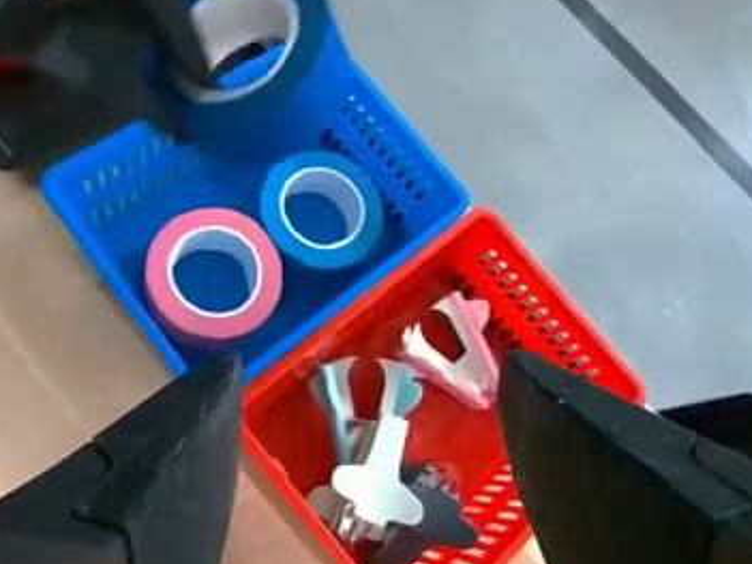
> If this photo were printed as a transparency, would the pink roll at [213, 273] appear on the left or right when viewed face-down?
right
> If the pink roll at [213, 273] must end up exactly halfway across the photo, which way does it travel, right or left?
right
